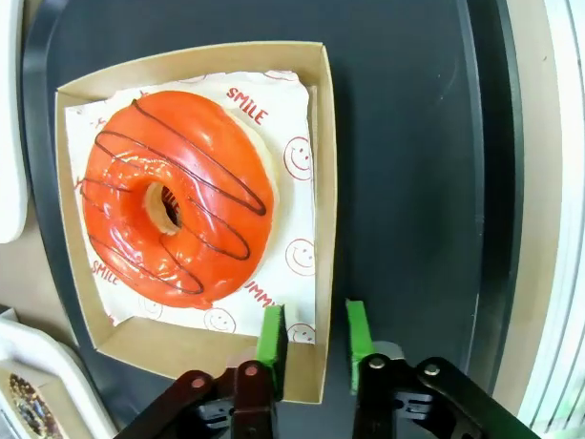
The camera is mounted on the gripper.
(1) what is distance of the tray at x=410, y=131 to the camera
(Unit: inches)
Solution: It's roughly 5.3 in from the lens.
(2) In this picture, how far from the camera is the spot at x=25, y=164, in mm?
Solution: That's 177 mm.
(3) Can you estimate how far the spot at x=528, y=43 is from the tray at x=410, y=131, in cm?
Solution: Just about 6.8 cm.
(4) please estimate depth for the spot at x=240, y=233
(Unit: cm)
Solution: It's 12.6 cm away.
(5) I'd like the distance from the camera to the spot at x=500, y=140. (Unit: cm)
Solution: About 12.3 cm.
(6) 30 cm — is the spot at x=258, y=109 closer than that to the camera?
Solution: yes
